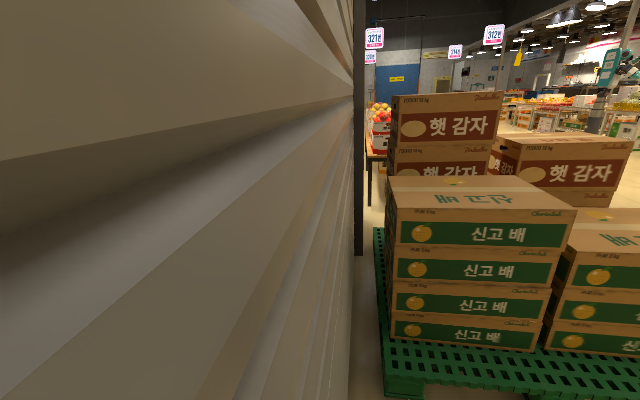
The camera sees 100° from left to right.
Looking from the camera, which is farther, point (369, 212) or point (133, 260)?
point (369, 212)

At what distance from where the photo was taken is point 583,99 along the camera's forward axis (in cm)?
478.4

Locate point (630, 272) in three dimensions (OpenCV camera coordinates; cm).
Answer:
(94.4, 22.1, 81.5)

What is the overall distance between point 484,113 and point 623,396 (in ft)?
3.44

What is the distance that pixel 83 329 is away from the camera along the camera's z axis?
47mm

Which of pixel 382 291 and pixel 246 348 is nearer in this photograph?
pixel 246 348

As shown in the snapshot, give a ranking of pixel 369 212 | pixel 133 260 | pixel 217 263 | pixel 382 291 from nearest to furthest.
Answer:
1. pixel 133 260
2. pixel 217 263
3. pixel 382 291
4. pixel 369 212

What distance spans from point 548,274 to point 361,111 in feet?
3.51

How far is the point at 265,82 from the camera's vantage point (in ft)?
0.42

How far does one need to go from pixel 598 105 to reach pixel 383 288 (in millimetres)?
4823

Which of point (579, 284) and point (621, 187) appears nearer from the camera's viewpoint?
point (579, 284)

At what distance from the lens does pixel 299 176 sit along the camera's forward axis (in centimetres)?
19.7

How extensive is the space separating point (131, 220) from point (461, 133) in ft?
4.40

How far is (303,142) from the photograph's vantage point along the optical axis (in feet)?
0.74

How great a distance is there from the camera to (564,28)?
7.92 metres

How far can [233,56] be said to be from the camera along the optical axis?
0.09m

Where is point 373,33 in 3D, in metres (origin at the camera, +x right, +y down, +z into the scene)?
(1.519, -4.727, 7.610)

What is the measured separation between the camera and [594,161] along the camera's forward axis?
115.3 centimetres

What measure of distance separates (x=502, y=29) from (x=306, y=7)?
1064.4cm

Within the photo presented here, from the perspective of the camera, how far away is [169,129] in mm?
68

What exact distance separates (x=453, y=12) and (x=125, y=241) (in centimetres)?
2080.5

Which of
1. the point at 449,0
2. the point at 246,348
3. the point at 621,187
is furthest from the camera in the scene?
the point at 449,0

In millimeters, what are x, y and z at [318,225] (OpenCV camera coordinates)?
(-2, 29, 306)
